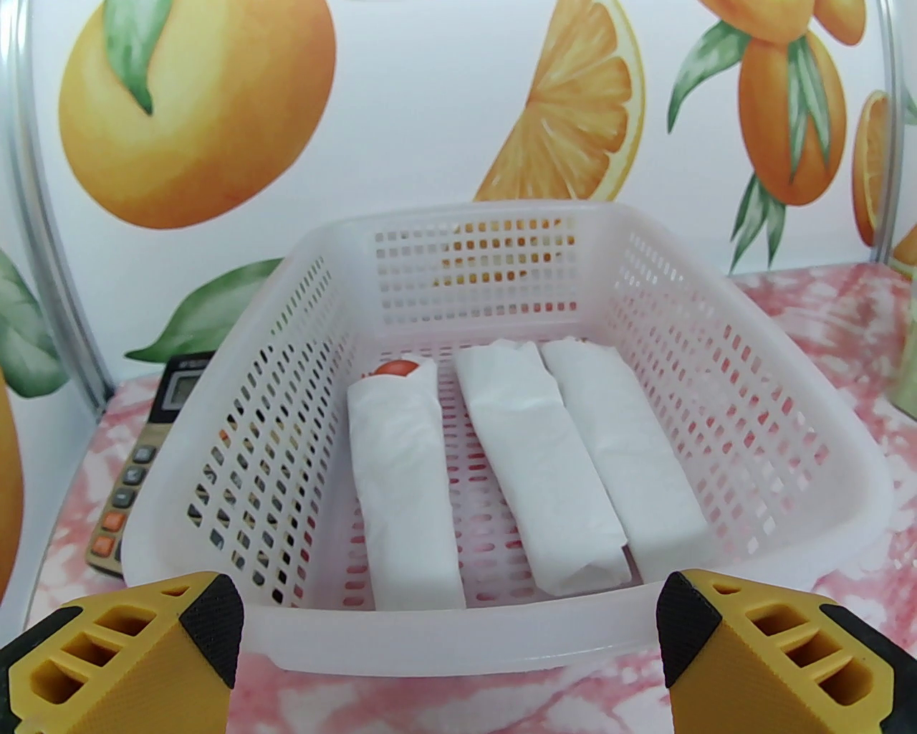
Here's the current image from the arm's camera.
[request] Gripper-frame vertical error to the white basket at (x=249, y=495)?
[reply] 6.5 cm down
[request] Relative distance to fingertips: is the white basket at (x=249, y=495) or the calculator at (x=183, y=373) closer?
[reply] white basket
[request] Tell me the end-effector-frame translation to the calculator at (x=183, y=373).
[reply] 18.5 cm left, then 6.9 cm down, then 23.6 cm forward
